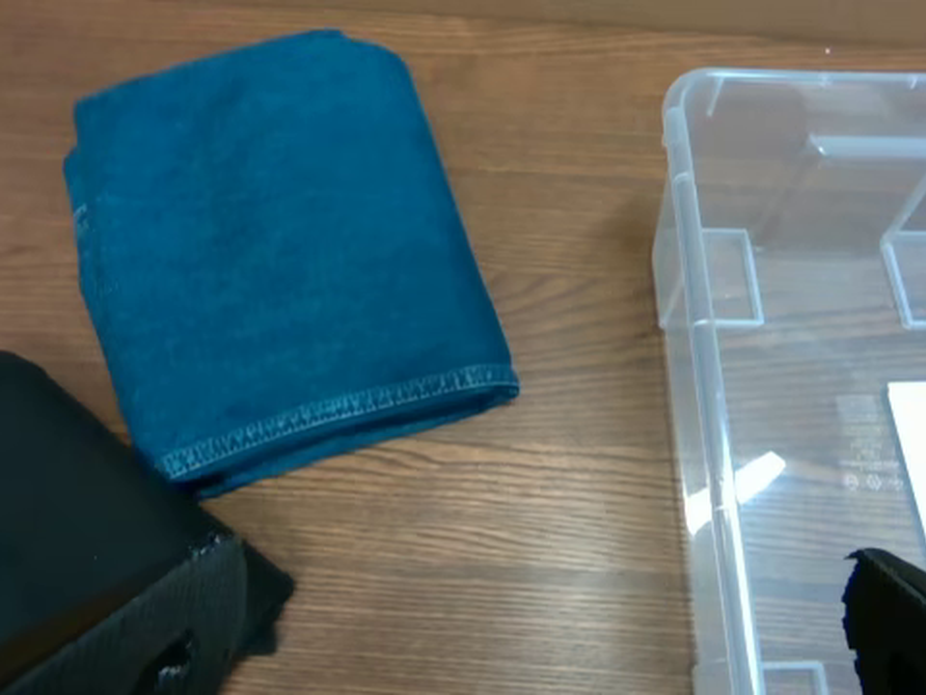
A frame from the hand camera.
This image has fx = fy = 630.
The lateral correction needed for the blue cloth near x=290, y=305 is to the left.
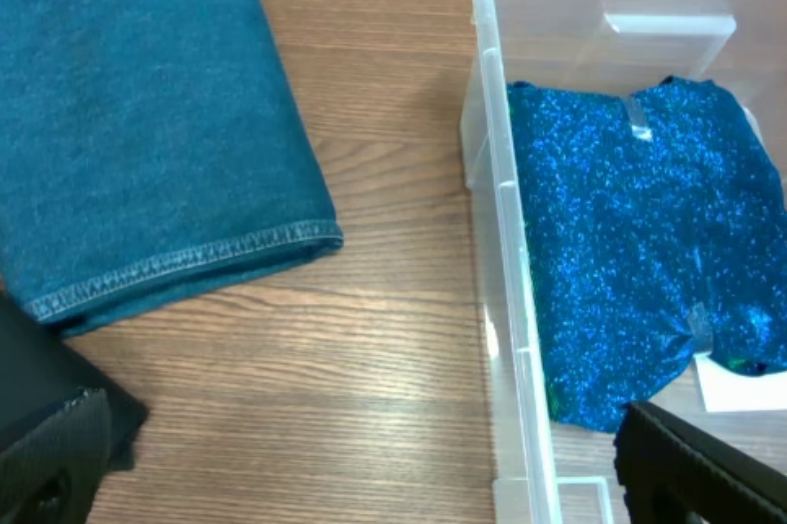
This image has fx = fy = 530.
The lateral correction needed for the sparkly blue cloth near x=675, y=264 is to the right.
